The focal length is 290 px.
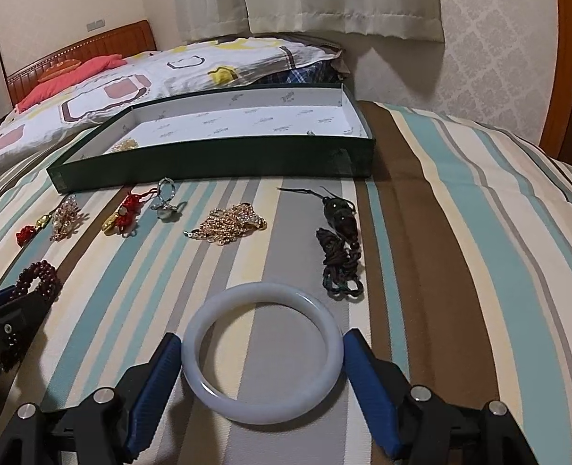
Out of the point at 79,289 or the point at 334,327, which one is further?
the point at 79,289

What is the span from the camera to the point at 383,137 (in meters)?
0.298

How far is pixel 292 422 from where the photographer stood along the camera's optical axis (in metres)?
0.097

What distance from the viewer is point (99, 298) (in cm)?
14.7

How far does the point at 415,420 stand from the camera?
0.063m

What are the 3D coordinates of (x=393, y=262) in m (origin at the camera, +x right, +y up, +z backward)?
(0.063, -0.016, -0.160)

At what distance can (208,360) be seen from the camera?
0.387 ft

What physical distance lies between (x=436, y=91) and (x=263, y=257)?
0.872m

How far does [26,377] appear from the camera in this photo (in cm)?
9.9

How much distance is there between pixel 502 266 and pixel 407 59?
85.9 centimetres

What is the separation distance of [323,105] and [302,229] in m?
0.275

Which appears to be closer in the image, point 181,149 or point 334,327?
point 334,327

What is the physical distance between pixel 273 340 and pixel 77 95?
38.37 inches

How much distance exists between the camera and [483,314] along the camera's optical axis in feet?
0.419

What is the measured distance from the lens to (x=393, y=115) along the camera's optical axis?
34.9 cm

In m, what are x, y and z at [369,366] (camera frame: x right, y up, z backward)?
(0.030, -0.045, -0.089)

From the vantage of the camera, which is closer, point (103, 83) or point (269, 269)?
point (269, 269)
